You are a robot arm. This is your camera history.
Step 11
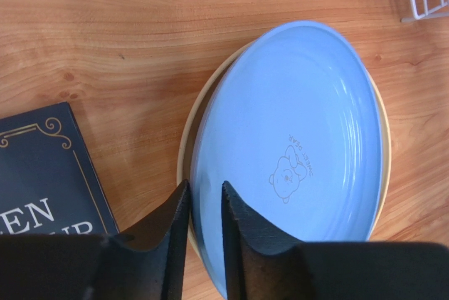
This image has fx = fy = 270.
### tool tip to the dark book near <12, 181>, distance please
98 millimeters

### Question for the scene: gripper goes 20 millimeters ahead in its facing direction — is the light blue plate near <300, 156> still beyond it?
Yes

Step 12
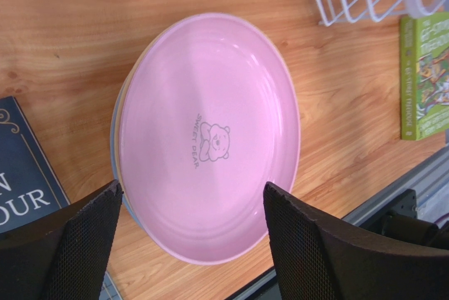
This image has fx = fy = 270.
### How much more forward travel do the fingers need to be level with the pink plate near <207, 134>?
83 millimeters

